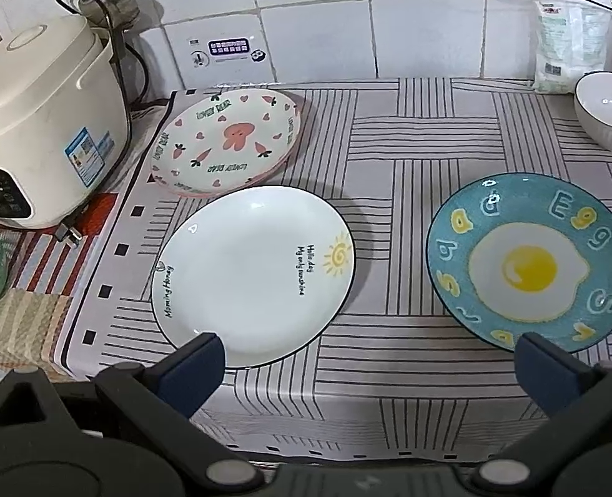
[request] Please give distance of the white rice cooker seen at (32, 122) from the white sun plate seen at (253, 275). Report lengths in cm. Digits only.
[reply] 31.1
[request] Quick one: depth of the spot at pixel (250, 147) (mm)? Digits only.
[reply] 581
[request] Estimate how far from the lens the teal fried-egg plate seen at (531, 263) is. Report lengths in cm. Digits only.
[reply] 40.0
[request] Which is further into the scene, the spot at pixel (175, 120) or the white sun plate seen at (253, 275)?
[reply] spot at pixel (175, 120)
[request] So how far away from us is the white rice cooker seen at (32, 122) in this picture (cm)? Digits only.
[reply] 45.2
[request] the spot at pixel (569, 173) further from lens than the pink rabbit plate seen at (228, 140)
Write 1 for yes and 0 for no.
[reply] 0
